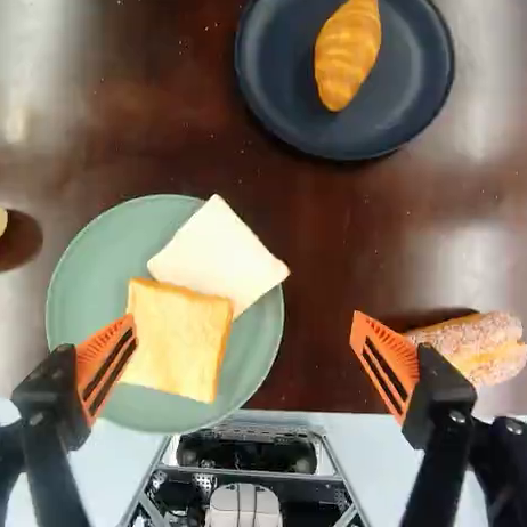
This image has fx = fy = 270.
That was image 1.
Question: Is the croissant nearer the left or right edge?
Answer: right

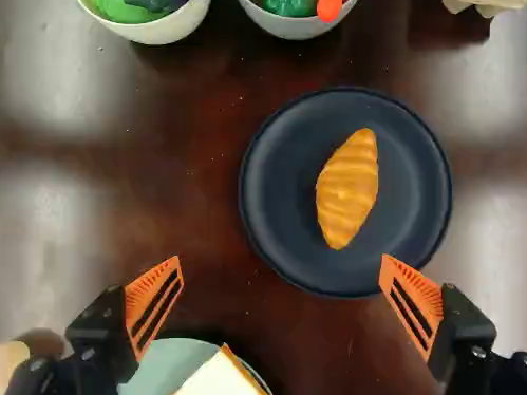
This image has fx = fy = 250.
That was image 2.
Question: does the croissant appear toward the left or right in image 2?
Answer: right

